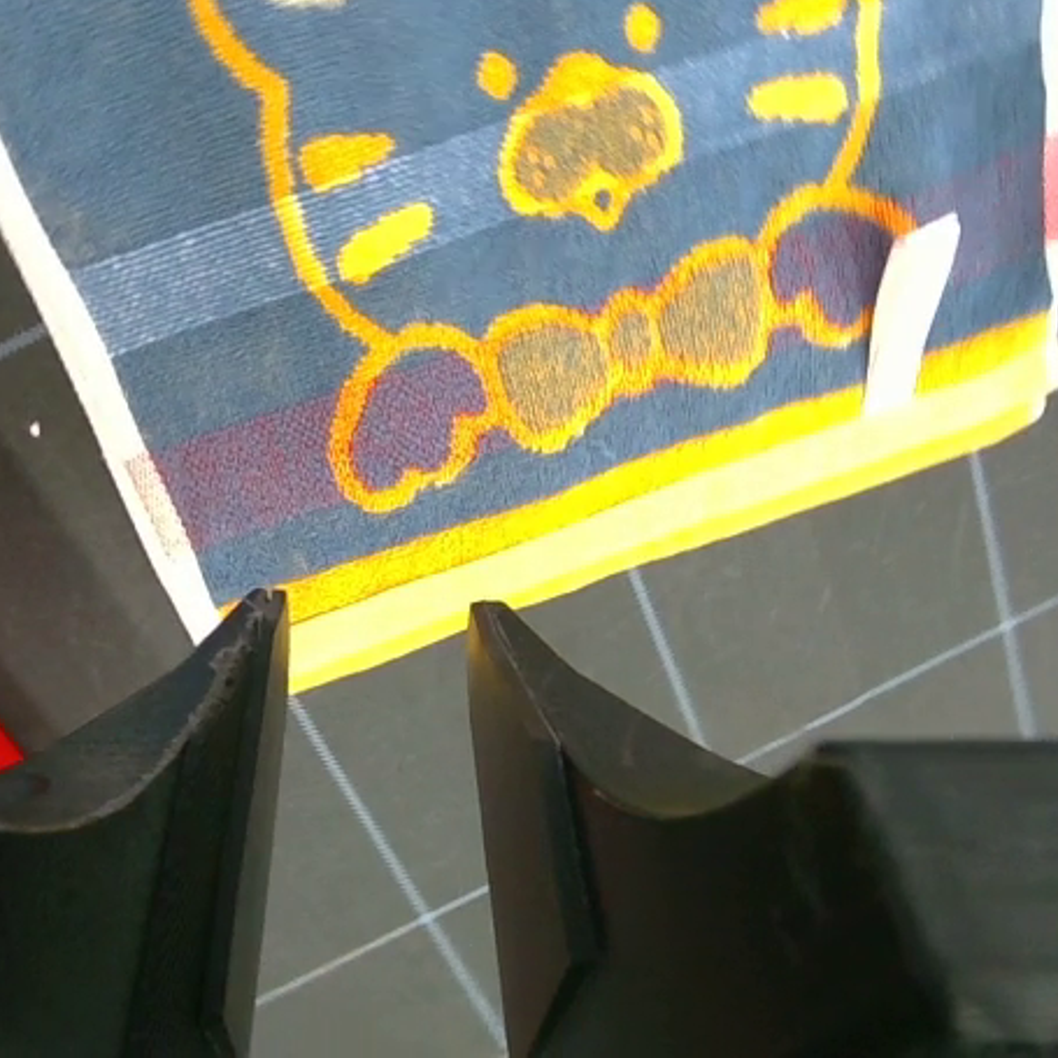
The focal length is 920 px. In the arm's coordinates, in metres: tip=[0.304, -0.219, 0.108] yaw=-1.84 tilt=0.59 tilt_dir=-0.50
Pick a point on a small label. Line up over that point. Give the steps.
Small label: at (919, 266)
Going straight down, the gripper lands at: (326, 472)
Gap right in the picture ~ 0.155 m
Gap up in the picture ~ 0.051 m
Picture right, in the arm's axes = (cos(yaw), sin(yaw)) = (cos(-1.84), sin(-1.84)) = (-0.266, -0.964)
Picture up, in the arm's axes = (-sin(yaw), cos(yaw)) = (0.964, -0.266)
Move = gap right * picture right + gap up * picture up = 0.155 * (-0.266, -0.964) + 0.051 * (0.964, -0.266) = (0.008, -0.163) m
Target = tip + move = (0.304, -0.219) + (0.008, -0.163) = (0.312, -0.382) m
Length of the move = sqrt(0.008**2 + (-0.163)**2) = 0.163 m
Lined up already (within 0.02 m)? 0.163 >= 0.02, so no
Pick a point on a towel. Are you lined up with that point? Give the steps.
Towel: at (454, 266)
Going straight down, the gripper lands at: (326, 472)
Gap right in the picture ~ 0.032 m
Gap up in the picture ~ 0.051 m
Picture right, in the arm's axes = (cos(yaw), sin(yaw)) = (cos(-1.84), sin(-1.84)) = (-0.266, -0.964)
Picture up, in the arm's axes = (-sin(yaw), cos(yaw)) = (0.964, -0.266)
Move = gap right * picture right + gap up * picture up = 0.032 * (-0.266, -0.964) + 0.051 * (0.964, -0.266) = (0.041, -0.044) m
Target = tip + move = (0.304, -0.219) + (0.041, -0.044) = (0.345, -0.263) m
Length of the move = sqrt(0.041**2 + (-0.044)**2) = 0.060 m
Lined up (within 0.02 m)? 0.060 >= 0.02, so no
